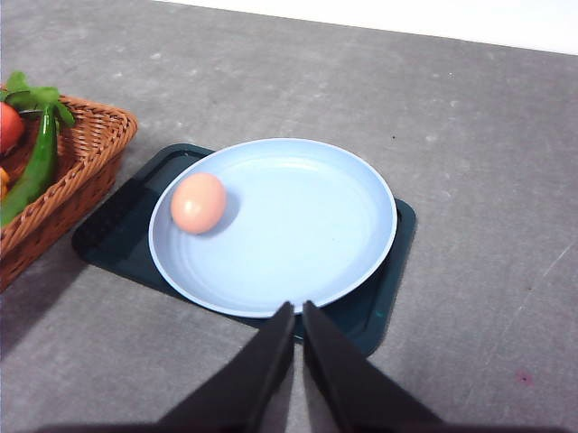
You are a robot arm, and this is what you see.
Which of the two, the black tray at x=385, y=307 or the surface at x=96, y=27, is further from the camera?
The surface at x=96, y=27.
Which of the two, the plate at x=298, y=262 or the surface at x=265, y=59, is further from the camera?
The surface at x=265, y=59.
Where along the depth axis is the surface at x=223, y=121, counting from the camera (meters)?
0.480 meters.
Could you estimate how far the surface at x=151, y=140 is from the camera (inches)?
17.9 inches.
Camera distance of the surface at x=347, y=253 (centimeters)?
32.8 centimeters.
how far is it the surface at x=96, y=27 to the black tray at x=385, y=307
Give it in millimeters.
656 millimeters.
